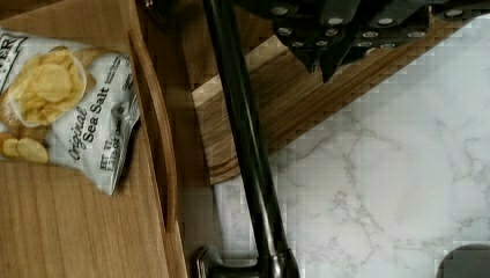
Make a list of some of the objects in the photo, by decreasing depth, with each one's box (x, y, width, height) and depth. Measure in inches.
- wooden tray: [0, 0, 187, 278]; 12.7 in
- wooden cutting board: [177, 0, 285, 184]; 12.6 in
- chip bag: [0, 29, 139, 166]; 11.1 in
- black metal faucet: [196, 0, 103, 278]; 9.4 in

